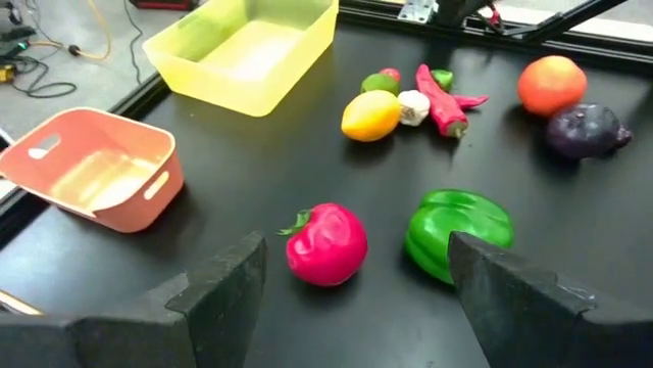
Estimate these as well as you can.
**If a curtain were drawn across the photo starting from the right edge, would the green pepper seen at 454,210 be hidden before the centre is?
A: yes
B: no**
A

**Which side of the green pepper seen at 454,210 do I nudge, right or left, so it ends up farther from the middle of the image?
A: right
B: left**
B

